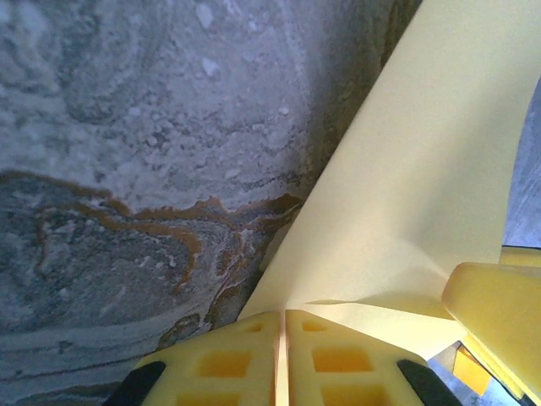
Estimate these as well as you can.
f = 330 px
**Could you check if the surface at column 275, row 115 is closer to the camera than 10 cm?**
Yes

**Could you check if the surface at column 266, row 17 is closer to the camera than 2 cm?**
No

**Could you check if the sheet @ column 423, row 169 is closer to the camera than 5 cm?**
No

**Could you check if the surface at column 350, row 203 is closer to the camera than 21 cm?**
Yes

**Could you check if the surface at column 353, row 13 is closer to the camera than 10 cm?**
Yes

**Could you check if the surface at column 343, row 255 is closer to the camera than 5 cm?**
No

